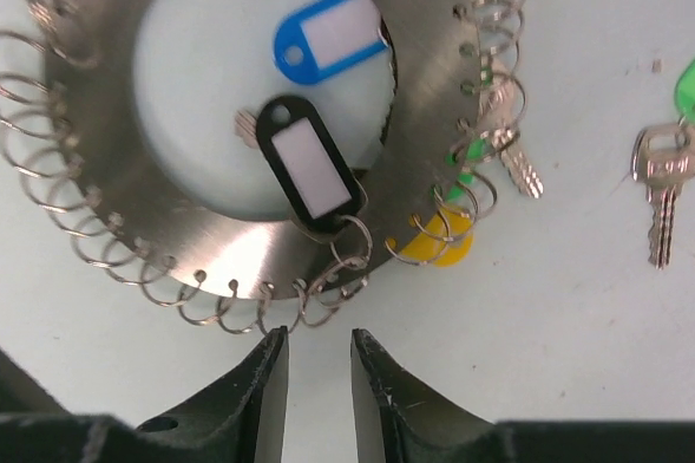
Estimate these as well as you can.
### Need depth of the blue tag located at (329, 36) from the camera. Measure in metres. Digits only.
0.150

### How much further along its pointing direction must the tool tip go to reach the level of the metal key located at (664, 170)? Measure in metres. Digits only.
0.059

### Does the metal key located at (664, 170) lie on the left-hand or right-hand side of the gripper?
right

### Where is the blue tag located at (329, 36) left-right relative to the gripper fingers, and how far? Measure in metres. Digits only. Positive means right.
0.004

